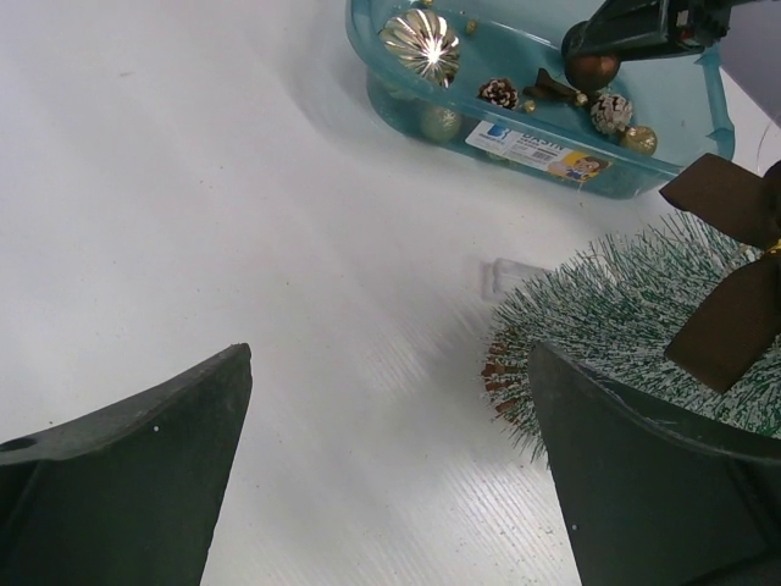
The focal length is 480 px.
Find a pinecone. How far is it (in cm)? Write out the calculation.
Pixel: (497, 92)
Opposite edges: (482, 85), (518, 97)
Span in pixels = sqrt((518 - 482)^2 + (97 - 85)^2) = 38 px
Real span ≈ 3.6 cm
Depth = focal length * real span / span in pixels = 480 * 3.6 / 38 = 45.5 cm
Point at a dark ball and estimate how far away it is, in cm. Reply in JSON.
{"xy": [590, 73], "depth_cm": 46.5}
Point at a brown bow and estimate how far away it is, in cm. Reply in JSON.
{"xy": [734, 326], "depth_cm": 14.0}
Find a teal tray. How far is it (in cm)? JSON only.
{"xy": [676, 94], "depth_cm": 50.5}
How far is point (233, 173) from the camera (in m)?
0.379
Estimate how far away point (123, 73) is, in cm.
38.3
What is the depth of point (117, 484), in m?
0.078
